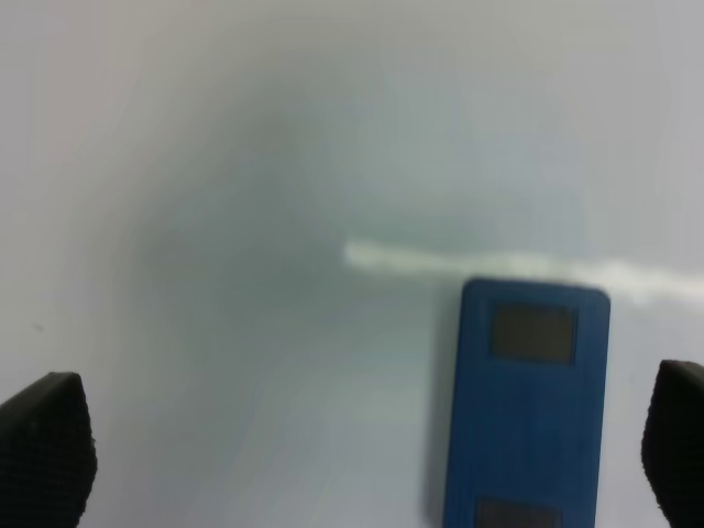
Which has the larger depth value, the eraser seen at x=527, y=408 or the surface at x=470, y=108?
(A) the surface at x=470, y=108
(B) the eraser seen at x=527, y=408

A

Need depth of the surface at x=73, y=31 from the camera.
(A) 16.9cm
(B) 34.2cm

B

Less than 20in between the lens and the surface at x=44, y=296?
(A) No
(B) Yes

B

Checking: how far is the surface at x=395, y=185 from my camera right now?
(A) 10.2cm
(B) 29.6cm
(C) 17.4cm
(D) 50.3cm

B

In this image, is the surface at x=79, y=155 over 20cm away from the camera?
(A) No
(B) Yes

B

